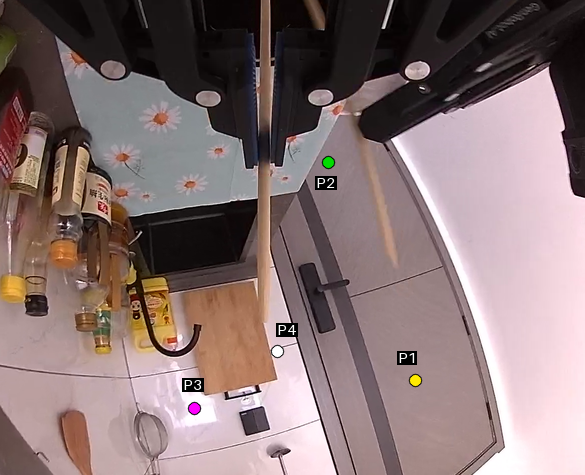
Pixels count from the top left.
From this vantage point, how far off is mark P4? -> About 1.037 meters from the camera.
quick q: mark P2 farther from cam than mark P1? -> yes
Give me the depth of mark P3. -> The camera is 0.864 meters from mark P3.
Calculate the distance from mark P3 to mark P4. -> I get 0.355 meters.
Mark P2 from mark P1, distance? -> I'd say 1.112 meters.
